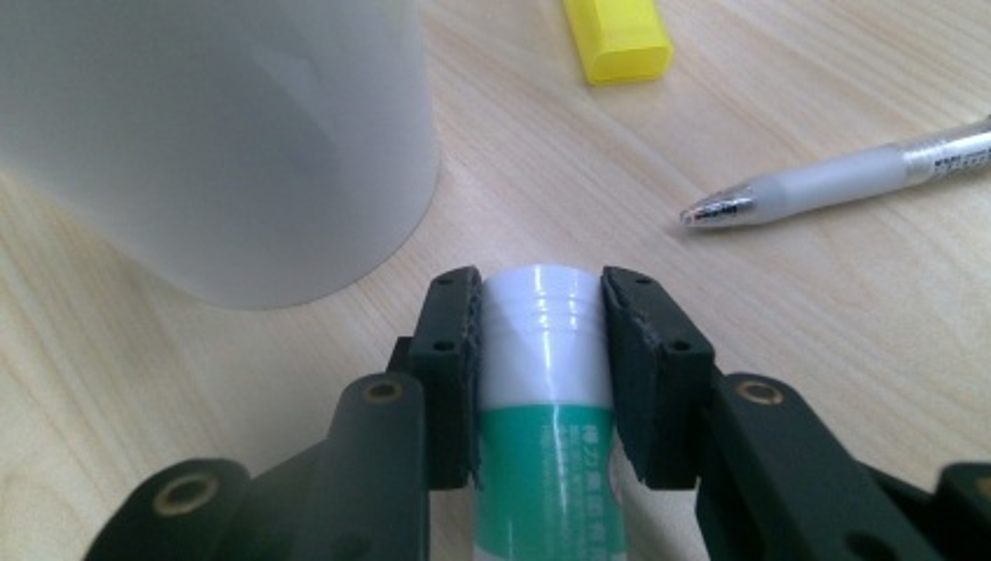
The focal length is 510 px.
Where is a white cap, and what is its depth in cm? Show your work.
Location: (545, 344)
Endpoints: (482, 336), (606, 336)
Size in the image = 606 − 482 = 124 px
True size ≈ 2.1 cm
Depth = focal length × true size / size in the image = 510 × 2.1 / 124 = 8.6 cm
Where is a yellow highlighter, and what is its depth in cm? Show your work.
Location: (618, 26)
Endpoints: (576, 42), (669, 42)
Size in the image = 669 − 576 = 93 px
True size ≈ 2.6 cm
Depth = focal length × true size / size in the image = 510 × 2.6 / 93 = 14.3 cm
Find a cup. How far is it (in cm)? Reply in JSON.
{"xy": [218, 122], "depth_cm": 7.1}
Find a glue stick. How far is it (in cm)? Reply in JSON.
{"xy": [548, 520], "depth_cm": 7.1}
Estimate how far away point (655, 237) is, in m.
0.125
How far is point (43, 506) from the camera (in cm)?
10.2
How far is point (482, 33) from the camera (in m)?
0.159
